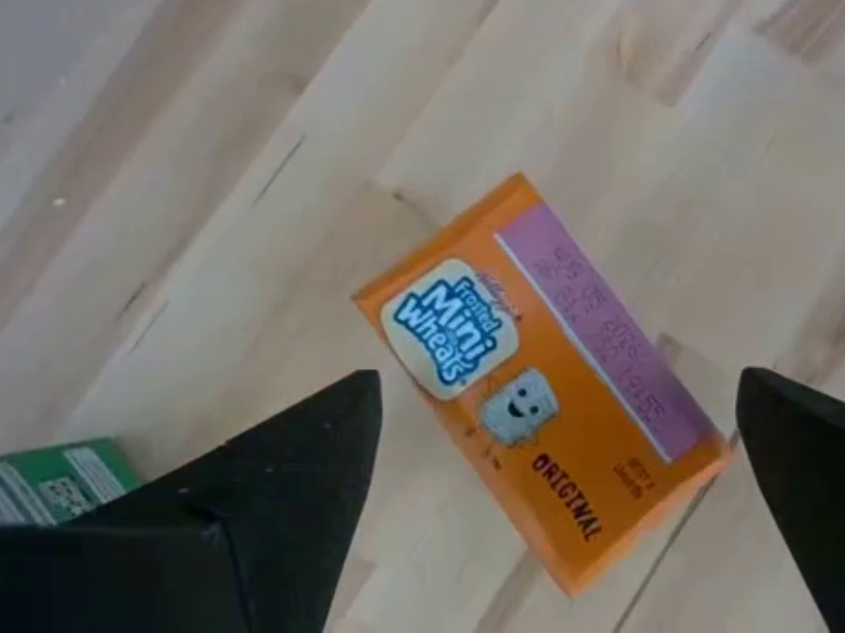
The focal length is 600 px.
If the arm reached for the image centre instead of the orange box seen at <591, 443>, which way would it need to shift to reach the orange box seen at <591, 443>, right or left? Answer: right
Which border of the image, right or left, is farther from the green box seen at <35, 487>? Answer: right
